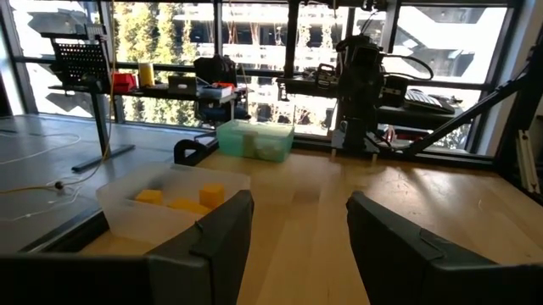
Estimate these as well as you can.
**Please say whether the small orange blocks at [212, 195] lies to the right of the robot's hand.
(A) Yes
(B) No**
B

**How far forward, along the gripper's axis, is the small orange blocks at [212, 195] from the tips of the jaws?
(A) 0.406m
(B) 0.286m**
B

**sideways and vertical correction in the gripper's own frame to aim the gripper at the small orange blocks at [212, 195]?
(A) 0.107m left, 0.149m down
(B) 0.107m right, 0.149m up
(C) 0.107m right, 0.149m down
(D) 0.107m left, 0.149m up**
A

